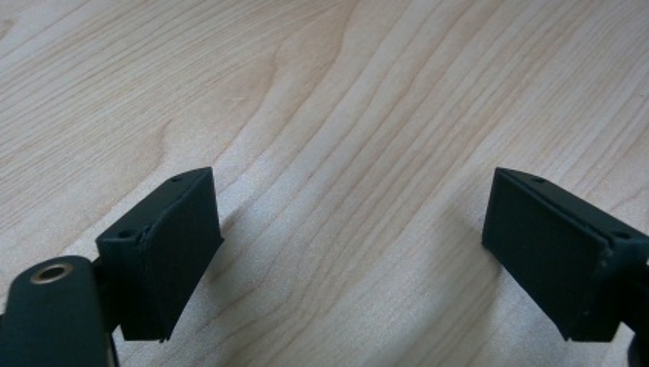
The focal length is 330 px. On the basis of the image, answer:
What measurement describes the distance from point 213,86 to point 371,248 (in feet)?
0.282

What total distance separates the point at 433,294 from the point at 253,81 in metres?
0.100

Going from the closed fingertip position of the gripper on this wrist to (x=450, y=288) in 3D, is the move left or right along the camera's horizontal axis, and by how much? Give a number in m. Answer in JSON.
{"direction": "right", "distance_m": 0.027}

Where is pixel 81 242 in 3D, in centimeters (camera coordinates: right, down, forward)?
(-7.6, 1.8, 10.3)

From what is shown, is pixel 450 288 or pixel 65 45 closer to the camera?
pixel 450 288

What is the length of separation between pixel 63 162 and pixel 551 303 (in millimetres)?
150

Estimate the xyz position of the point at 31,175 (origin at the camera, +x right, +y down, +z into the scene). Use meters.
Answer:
(-0.101, -0.003, 0.113)

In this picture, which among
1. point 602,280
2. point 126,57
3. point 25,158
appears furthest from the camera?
point 126,57

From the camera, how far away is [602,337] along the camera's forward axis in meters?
0.063

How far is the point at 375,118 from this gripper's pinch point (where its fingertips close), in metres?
0.034

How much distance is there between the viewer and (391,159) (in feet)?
0.377

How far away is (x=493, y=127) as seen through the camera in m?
0.121

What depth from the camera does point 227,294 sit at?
0.096m

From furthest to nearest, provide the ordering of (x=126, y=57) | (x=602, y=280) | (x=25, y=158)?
(x=126, y=57) > (x=25, y=158) > (x=602, y=280)

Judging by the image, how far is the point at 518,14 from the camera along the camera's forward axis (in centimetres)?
14.7

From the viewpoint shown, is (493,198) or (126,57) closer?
(493,198)

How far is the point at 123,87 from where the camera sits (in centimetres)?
12.9

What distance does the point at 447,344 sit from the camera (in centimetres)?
9.0

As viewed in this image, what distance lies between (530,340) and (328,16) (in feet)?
0.461

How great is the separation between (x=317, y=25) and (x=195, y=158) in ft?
0.257

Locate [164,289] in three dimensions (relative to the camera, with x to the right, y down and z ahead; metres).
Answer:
(-0.031, 0.021, 0.064)

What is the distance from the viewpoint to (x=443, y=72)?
0.132 m

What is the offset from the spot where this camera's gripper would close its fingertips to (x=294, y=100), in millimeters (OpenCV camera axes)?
(-21, -39, 13)

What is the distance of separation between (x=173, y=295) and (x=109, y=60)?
11.6cm

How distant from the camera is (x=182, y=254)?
0.234 feet

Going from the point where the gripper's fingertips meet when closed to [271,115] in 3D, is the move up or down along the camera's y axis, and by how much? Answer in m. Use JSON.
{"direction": "up", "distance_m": 0.033}

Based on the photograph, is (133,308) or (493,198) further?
(493,198)
